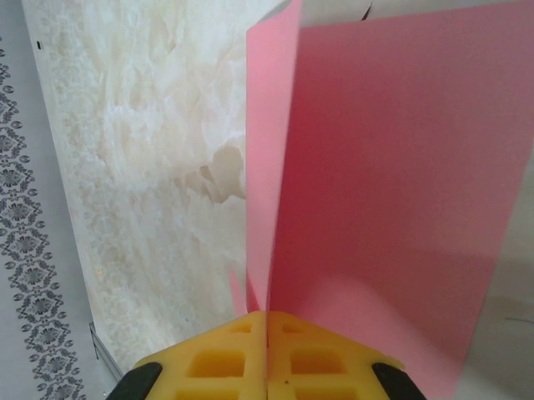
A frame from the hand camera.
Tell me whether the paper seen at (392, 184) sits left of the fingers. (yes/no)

No.

